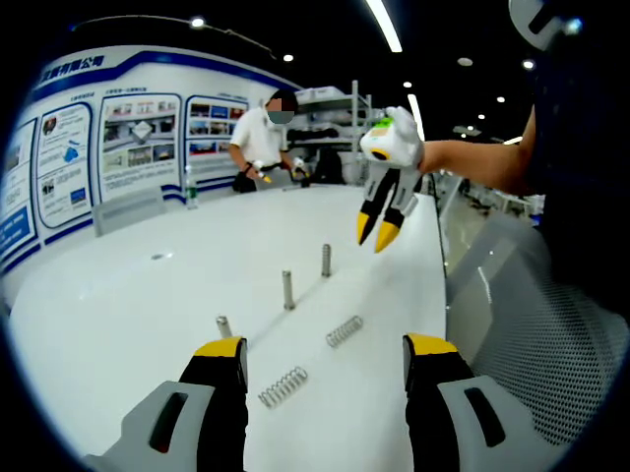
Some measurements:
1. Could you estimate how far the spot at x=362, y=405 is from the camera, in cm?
14
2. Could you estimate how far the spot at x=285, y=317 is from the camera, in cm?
26
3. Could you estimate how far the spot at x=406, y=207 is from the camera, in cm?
26
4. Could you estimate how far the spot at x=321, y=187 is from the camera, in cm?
161
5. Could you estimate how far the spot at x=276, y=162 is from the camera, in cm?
145
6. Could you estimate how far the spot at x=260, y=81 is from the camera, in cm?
228
